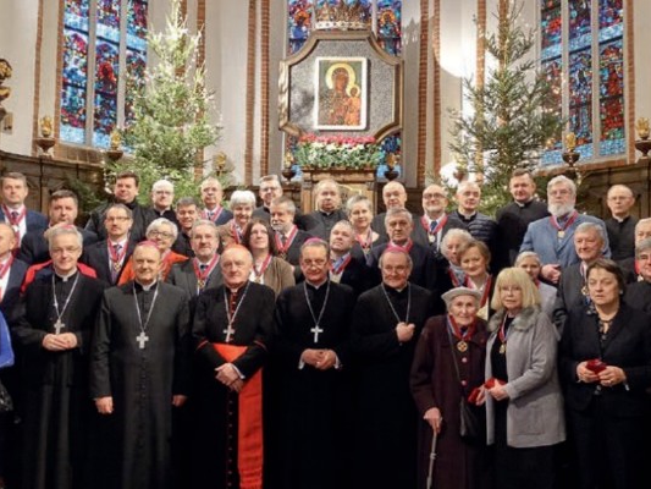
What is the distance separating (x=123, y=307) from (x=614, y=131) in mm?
10328

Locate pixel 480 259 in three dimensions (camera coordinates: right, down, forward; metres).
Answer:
(0.94, 0.09, 4.88)

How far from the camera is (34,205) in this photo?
38.5 ft

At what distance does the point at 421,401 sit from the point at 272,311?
1.09 metres

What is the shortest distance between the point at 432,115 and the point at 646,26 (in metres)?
3.94

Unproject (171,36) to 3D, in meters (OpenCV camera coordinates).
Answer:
(-2.21, -2.99, 11.54)

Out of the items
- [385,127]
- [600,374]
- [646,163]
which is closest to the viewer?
[600,374]

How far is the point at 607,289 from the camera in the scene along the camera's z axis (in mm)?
4164

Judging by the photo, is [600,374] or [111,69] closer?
[600,374]

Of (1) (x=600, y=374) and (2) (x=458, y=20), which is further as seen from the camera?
(2) (x=458, y=20)

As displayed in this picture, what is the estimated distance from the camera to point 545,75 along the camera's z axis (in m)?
11.6

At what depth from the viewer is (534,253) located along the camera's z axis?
16.7 ft

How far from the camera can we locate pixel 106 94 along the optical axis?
13.9 m

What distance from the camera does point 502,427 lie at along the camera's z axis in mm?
4239

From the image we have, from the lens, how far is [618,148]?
12.9 meters

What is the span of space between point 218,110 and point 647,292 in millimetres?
11360

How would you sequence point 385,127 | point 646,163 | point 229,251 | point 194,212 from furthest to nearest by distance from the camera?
point 385,127
point 646,163
point 194,212
point 229,251

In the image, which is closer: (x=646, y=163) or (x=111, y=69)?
(x=646, y=163)

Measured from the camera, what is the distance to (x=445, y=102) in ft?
48.2

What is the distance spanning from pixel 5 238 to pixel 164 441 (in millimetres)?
1600

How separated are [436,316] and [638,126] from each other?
820cm

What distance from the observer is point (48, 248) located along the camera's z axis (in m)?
5.56

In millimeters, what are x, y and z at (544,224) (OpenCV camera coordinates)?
(1559, -144, 5747)
